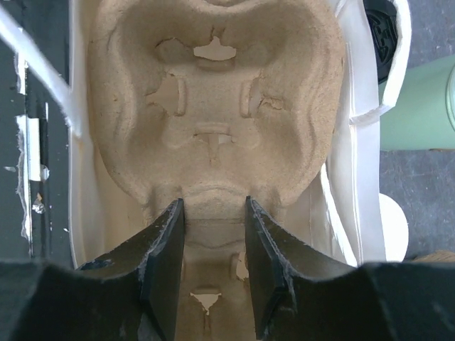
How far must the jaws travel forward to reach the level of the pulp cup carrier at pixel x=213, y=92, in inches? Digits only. 2.2
